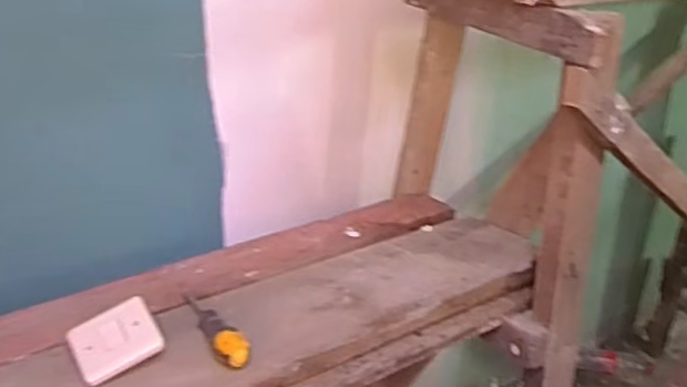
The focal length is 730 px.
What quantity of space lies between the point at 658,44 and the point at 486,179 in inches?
19.94

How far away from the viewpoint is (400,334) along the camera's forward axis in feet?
2.730

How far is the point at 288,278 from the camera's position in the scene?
93.3cm

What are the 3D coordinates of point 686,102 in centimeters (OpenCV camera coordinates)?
(79.9, -21.1, 165.4)

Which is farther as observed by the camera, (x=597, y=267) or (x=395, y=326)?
(x=597, y=267)

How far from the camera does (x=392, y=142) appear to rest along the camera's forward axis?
127.7cm

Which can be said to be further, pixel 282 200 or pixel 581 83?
pixel 282 200

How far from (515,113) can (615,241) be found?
1.980 ft

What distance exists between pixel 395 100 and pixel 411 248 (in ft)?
1.121

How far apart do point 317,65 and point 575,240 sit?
49.5 centimetres

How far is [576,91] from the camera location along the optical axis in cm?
79.6

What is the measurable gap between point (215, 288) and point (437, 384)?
95.3cm

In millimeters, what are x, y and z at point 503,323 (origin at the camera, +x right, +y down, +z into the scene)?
(211, 171, 938)

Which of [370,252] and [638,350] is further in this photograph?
[638,350]

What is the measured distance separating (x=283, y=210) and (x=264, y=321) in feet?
1.402

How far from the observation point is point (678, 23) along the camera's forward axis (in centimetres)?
153.9

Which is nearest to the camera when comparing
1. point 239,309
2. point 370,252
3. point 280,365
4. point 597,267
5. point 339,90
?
point 280,365

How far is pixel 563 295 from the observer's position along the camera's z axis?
90.7cm

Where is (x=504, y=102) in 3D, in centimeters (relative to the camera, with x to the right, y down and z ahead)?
(31.6, -17.5, 141.5)

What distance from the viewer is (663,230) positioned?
1840 millimetres

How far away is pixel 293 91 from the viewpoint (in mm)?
1160

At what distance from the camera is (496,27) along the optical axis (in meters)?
0.902

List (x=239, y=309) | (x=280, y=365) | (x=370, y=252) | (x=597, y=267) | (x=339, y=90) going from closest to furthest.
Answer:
1. (x=280, y=365)
2. (x=239, y=309)
3. (x=370, y=252)
4. (x=339, y=90)
5. (x=597, y=267)
